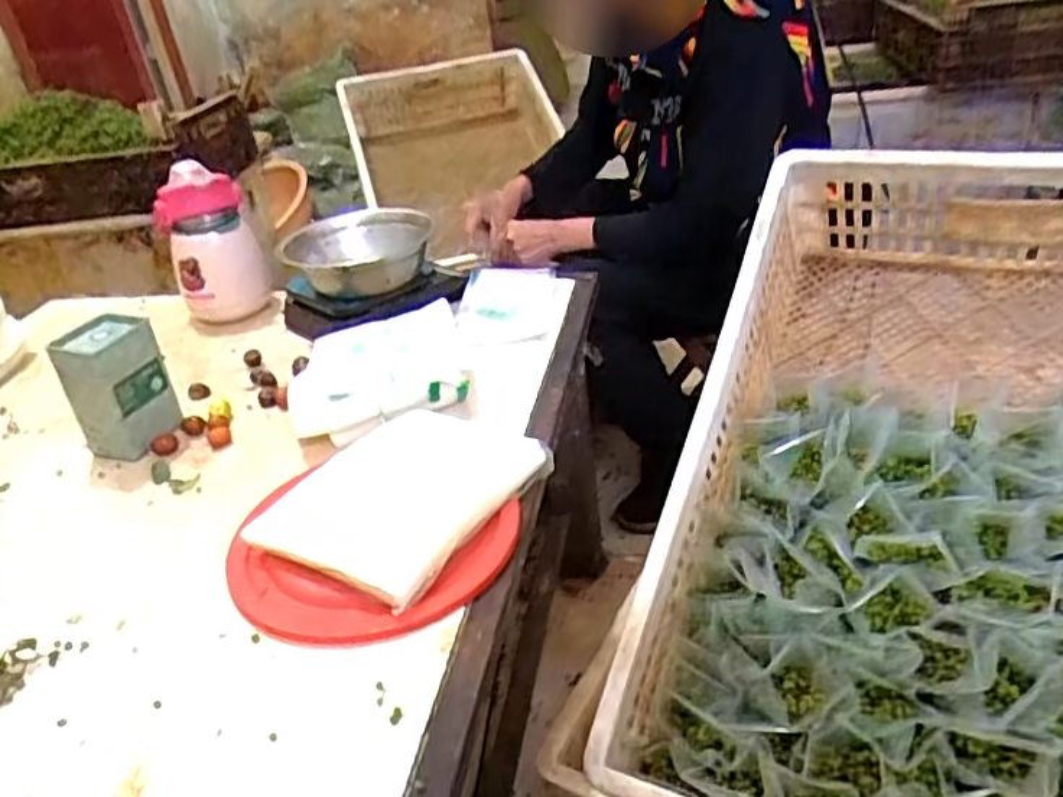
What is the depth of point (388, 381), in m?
0.79
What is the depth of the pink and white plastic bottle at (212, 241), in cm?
105.7
